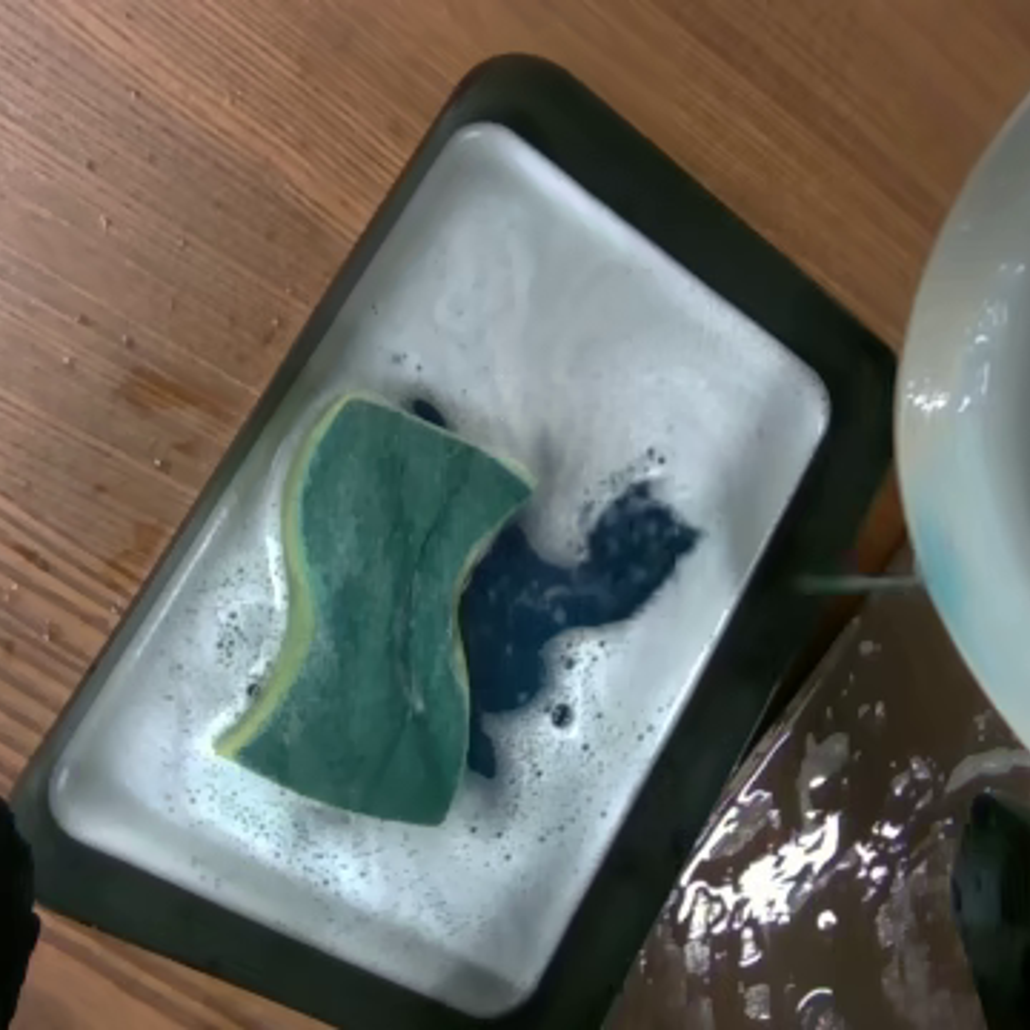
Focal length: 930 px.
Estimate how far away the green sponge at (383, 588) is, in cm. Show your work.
Real size ≈ 11.1 cm
Opposite edges: (329, 801), (426, 425)
Size in pixels = √((426 - 329)² + (801 - 425)²) = 388 px
Depth = focal length · real size / size in pixels = 930 · 11.1 / 388 = 26.6 cm
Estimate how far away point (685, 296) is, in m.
0.331
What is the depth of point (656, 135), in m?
0.329
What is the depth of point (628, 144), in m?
0.324
